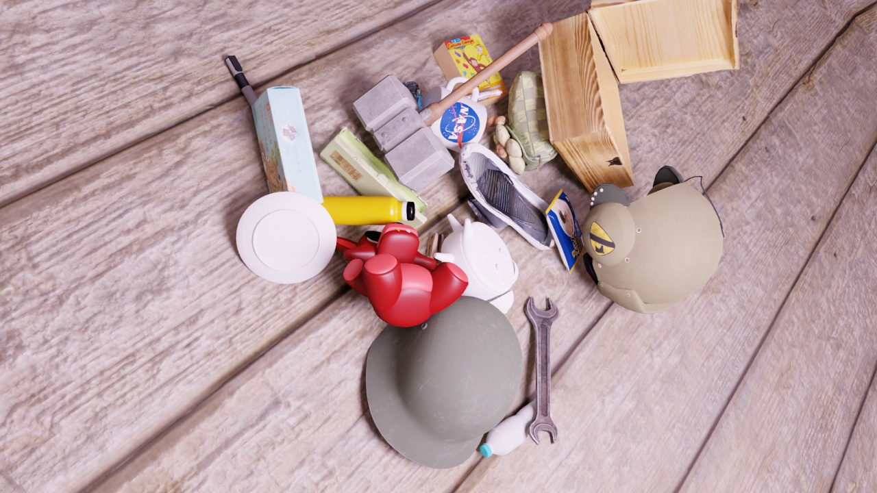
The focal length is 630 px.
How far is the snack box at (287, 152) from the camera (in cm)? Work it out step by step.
Opposite edges: (273, 86), (296, 192)
True size ≈ 15.6 cm
Size in the image = √((296 - 273)² + (192 - 86)²) = 108 px
Depth = focal length · true size / size in the image = 630 · 15.6 / 108 = 91.0 cm
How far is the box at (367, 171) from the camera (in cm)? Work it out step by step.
Opposite edges: (330, 140), (420, 225)
True size ≈ 19.4 cm
Size in the image = √((420 - 330)² + (225 - 140)²) = 124 px
Depth = focal length · true size / size in the image = 630 · 19.4 / 124 = 98.6 cm
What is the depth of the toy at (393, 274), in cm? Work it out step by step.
Opposite edges: (337, 237), (423, 323)
True size ≈ 17.4 cm
Size in the image = √((423 - 337)² + (323 - 237)²) = 122 px
Depth = focal length · true size / size in the image = 630 · 17.4 / 122 = 89.9 cm
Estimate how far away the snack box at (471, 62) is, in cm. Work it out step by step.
Opposite edges: (452, 39), (489, 105)
True size ≈ 14.2 cm
Size in the image = √((489 - 452)² + (105 - 39)²) = 76 px
Depth = focal length · true size / size in the image = 630 · 14.2 / 76 = 117.7 cm
